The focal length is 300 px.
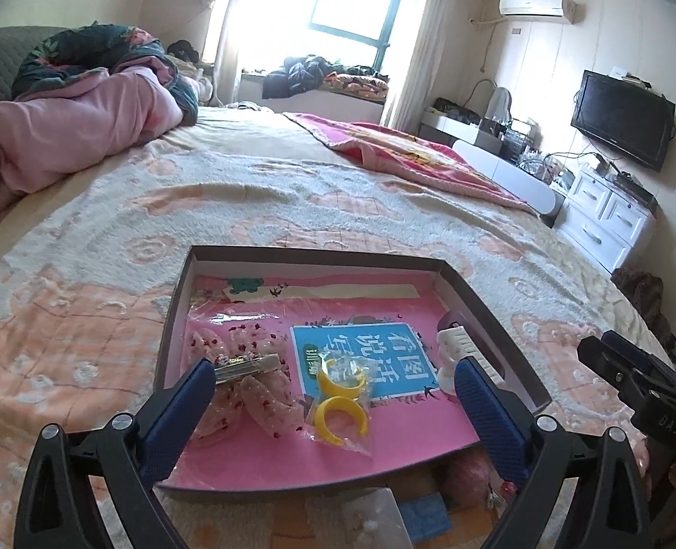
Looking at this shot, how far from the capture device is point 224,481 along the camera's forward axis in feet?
0.44

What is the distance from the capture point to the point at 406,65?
2.24 meters

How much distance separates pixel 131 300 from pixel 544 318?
549mm

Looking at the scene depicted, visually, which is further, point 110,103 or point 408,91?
point 408,91

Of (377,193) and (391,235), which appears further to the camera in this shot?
(377,193)

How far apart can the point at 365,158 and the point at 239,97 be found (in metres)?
2.17

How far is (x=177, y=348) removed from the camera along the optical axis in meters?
0.19

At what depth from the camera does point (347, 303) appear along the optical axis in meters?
0.31

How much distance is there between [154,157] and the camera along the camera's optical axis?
53.5 cm

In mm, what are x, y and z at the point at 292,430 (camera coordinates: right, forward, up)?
(-28, 168, -99)

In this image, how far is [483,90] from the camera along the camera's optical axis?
7.648 feet

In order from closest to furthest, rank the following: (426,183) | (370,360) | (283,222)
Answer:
(370,360)
(283,222)
(426,183)

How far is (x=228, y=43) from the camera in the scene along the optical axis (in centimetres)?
174.4

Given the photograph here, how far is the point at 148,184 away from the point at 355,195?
1.314 feet

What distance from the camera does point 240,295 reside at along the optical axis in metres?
0.28

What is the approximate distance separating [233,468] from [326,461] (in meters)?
0.06

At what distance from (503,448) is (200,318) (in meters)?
0.24

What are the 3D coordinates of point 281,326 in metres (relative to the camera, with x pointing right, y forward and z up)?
(-0.050, 0.257, -0.047)

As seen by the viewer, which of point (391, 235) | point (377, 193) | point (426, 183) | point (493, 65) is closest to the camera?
point (391, 235)

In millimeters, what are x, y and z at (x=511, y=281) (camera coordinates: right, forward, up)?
(300, 449, -12)

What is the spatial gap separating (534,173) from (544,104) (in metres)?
0.66

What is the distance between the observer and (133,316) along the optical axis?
0.23 meters

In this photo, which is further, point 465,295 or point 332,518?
point 465,295
